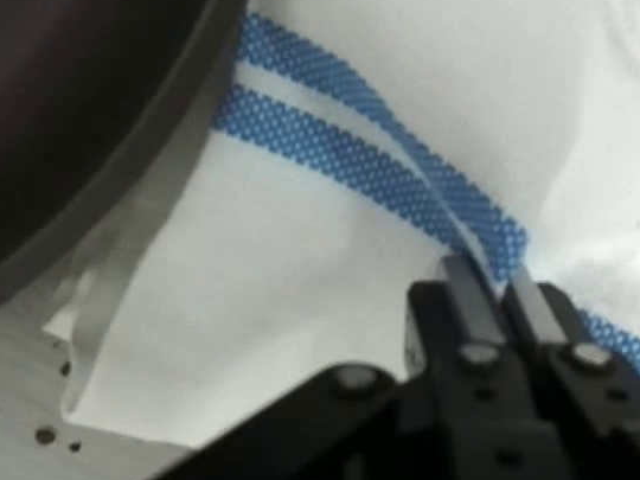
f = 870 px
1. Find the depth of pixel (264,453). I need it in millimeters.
approximately 104mm
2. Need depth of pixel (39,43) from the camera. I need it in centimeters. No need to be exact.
approximately 21cm
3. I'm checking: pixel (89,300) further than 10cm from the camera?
yes
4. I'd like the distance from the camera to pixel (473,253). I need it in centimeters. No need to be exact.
approximately 18cm
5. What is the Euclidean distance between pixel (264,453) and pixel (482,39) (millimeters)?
approximately 107mm
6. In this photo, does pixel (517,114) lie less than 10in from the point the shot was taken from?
yes
